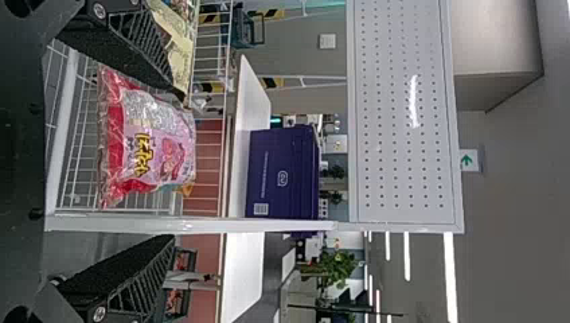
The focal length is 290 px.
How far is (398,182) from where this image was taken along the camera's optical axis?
514 millimetres

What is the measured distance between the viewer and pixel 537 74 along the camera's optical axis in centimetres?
208.0

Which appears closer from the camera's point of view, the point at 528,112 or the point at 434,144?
the point at 434,144

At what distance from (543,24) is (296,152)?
2.119m

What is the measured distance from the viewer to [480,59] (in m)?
2.142

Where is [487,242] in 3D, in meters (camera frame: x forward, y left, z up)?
(2.742, -1.876, -0.783)

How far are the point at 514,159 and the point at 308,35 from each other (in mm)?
1982

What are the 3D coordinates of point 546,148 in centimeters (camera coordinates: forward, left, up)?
(201.2, -178.8, 8.0)

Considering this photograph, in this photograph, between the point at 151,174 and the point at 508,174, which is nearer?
the point at 151,174

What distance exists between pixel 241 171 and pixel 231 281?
0.491 metres

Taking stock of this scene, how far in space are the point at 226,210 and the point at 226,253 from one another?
180 mm

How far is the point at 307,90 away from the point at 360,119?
6.505ft

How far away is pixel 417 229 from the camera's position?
1.633ft

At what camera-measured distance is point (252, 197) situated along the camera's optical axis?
4.641ft

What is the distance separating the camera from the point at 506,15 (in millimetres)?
2167

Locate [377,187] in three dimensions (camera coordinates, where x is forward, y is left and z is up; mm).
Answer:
(517, -155, -49)

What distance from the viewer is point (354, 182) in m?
0.524

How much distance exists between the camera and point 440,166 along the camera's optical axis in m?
0.509

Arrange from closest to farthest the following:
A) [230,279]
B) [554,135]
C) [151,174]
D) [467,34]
1. [151,174]
2. [230,279]
3. [554,135]
4. [467,34]

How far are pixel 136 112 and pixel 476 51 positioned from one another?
249.7 centimetres

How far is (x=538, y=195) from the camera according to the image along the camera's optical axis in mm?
2082

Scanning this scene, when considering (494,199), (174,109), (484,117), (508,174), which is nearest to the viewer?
(174,109)
